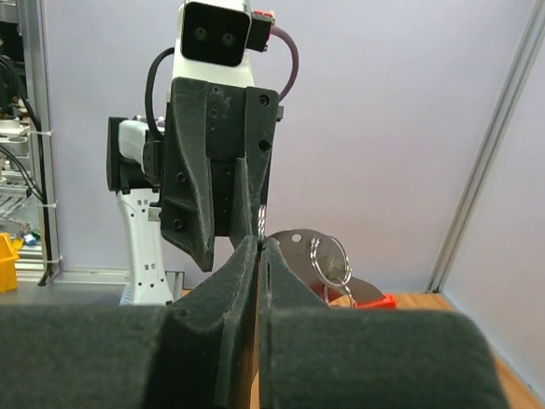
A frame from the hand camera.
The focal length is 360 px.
I need the actual distance from the spot at (211, 89) to the spot at (491, 23), not the on-screen one.
(1) 203.2 centimeters
(2) 84.0 centimeters
(3) 316.1 centimeters
(4) 130.6 centimeters
(2)
Which lies at the greater depth: the spot at (146, 293) or the spot at (491, 23)?
(1) the spot at (491, 23)
(2) the spot at (146, 293)
(1)
How far off is the spot at (350, 176) from whoever took this picture?
(1) 89.0 centimeters
(2) 133.3 centimeters
(1)
How far is the spot at (115, 269) from where the picture was taken?
(1) 87.5 centimeters
(2) 158.0 centimeters
(3) 285.4 centimeters
(1)
I want to know how far the spot at (237, 367) is from the camera.
(1) 2.7 centimeters
(2) 10.0 centimeters
(3) 4.1 centimeters
(4) 6.4 centimeters
(4)
how far apart the spot at (115, 269) and the spot at (350, 176)
(1) 61.2 centimeters
(2) 33.4 centimeters
(1)
Of the spot at (108, 33) and the spot at (211, 89), is the latter farther from the camera?
(1) Yes
(2) No
(2)
What's the distance between the spot at (237, 367) and the spot at (146, 293)?
(1) 17.4 centimeters
(2) 54.2 centimeters
(3) 30.7 centimeters
(4) 95.7 centimeters
(2)
